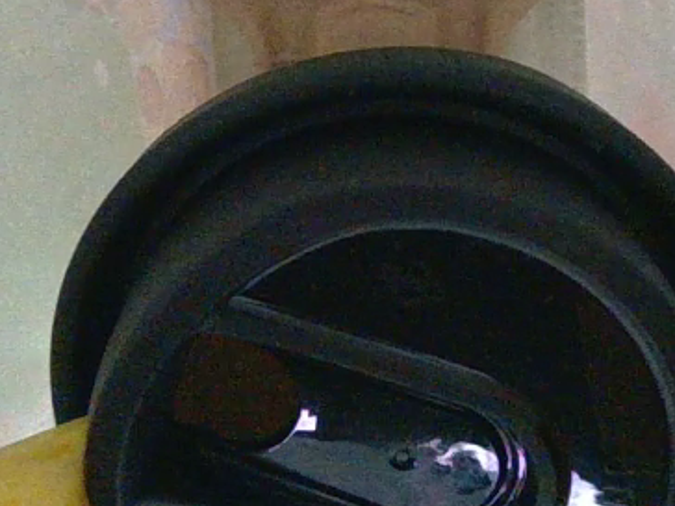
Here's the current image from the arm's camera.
What is the depth value of pixel (327, 230), in cm? Digits only.
Answer:
7.3
At what distance from the camera does pixel (377, 102) appear, in cm? Digits only.
Answer:
8.5
Please report the distance between the lens and pixel (410, 227). Give it in cm. Digits only.
Answer:
7.2
